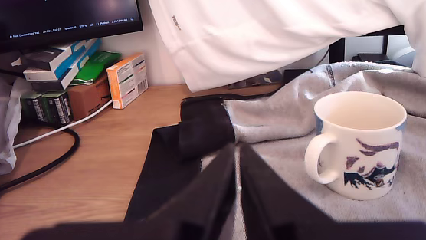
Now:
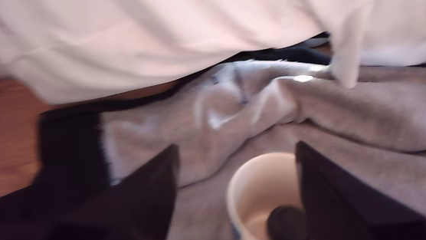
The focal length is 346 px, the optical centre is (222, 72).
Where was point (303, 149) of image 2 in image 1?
on the gripper
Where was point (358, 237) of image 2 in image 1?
on the gripper
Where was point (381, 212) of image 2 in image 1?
on the gripper
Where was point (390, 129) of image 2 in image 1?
out of view
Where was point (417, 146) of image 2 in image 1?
out of view
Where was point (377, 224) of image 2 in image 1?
on the gripper
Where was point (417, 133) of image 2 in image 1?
out of view
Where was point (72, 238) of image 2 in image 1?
on the gripper
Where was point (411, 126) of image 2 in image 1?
out of view
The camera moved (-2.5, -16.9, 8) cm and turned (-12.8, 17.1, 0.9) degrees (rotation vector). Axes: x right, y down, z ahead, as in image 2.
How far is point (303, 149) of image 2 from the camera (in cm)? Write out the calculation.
Same point in image 1: it moves with the camera, so can't triangulate
Estimated depth ≈ 12.1 cm
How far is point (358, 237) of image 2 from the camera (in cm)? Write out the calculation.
Same point in image 1: it moves with the camera, so can't triangulate
Estimated depth ≈ 7.5 cm
